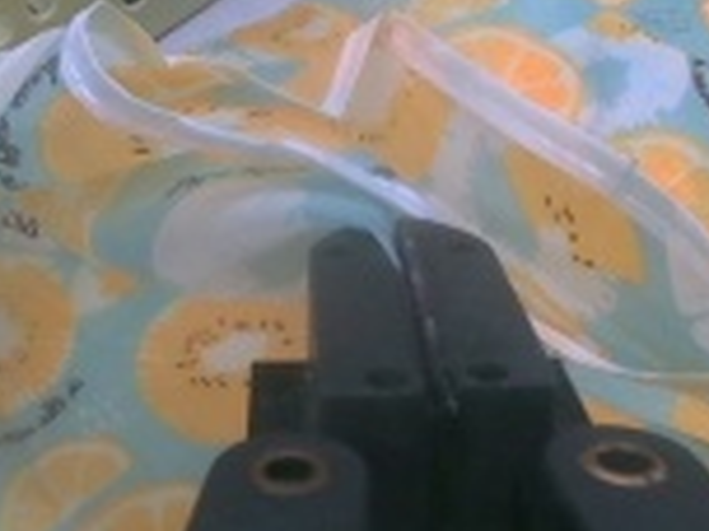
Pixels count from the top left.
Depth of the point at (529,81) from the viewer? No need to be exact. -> 29 centimeters
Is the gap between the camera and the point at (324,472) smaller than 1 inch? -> No
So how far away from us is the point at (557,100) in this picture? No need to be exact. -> 29 centimeters
